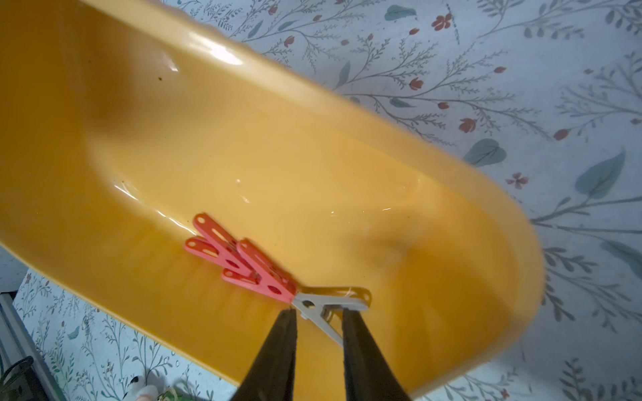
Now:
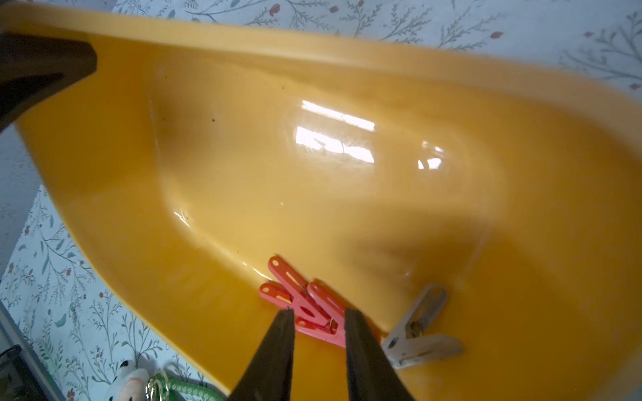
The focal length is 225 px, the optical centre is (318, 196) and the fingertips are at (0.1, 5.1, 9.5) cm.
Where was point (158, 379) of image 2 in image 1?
[167, 397]
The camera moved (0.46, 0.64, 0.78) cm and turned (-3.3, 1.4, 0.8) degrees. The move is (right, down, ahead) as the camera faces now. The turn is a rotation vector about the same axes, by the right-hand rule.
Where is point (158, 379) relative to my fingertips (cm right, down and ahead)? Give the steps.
Match in image 1: (167, 397)
Lens distortion: small, but non-square pixels can throw off triangulation
Depth by eye ≈ 20.0 cm
Right of the camera ≈ -14.3 cm
Down from the camera ≈ 15.3 cm
Offset = (right, down, depth) - fingertips = (-14.3, 15.3, 20.0) - (0.1, 5.1, 9.5) = (-14.4, 10.2, 10.5) cm
Would the fingertips close on that exact spot? no
